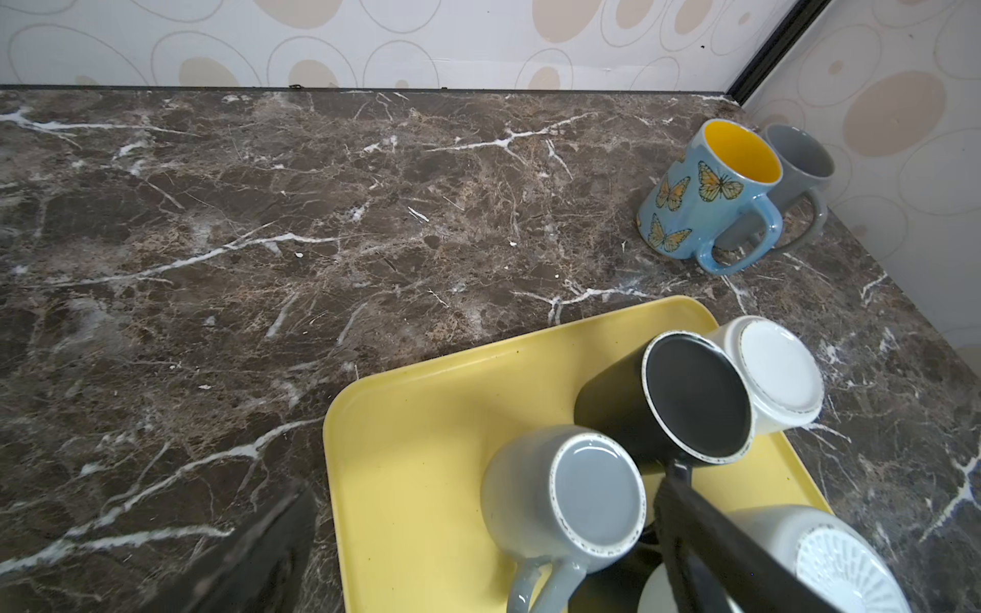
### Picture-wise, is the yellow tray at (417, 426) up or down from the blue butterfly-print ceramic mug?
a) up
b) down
b

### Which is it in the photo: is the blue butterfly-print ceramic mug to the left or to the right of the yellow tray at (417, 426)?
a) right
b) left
a

